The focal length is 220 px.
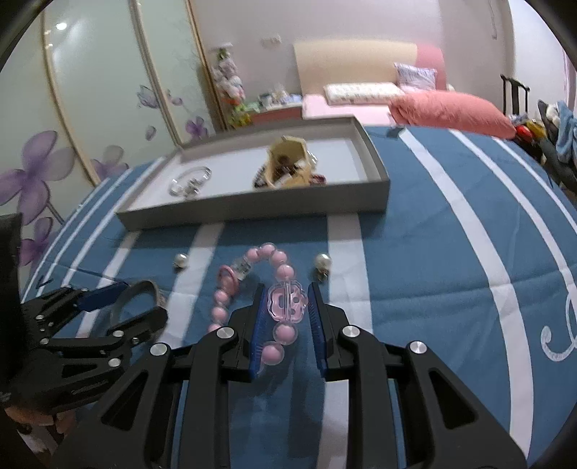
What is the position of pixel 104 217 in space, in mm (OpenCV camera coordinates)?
(-350, -33, 317)

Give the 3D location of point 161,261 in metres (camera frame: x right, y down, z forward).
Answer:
(-0.130, 0.028, 0.200)

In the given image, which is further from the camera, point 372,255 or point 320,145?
point 320,145

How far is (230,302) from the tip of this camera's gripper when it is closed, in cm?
5.0

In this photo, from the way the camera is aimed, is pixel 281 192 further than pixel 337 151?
No

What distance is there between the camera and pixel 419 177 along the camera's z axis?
0.733 feet

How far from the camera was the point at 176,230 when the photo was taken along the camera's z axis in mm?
231

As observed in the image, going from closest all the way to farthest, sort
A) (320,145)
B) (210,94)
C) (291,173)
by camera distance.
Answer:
(291,173)
(320,145)
(210,94)

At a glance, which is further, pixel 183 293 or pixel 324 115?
pixel 324 115

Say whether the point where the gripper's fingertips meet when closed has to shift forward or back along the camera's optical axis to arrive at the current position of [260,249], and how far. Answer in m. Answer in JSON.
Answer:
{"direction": "forward", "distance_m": 0.019}

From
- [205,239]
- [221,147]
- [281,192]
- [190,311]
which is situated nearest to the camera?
[190,311]

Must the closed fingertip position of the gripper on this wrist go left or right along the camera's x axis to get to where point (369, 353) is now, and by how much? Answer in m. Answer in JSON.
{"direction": "right", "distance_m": 0.025}

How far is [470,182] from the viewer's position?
0.20 metres

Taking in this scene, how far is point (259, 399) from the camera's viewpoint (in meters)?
0.10

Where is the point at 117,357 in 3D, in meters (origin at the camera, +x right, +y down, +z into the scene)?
(-0.094, 0.068, 0.080)

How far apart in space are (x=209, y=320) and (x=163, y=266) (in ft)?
0.29

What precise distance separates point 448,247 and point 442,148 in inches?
8.56

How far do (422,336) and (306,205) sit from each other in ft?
0.46

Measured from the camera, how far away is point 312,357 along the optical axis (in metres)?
0.12

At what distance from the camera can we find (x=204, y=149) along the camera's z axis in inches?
14.49

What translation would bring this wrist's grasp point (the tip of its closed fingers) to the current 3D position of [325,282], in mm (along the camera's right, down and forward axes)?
(25, -2, 25)

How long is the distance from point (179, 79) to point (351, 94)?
1.38 m

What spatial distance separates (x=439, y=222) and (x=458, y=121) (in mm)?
1043

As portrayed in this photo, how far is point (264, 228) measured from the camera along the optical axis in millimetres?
206

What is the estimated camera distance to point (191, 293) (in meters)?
0.17

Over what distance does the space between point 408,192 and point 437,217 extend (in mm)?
45

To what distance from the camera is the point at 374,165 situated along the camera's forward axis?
0.720 ft
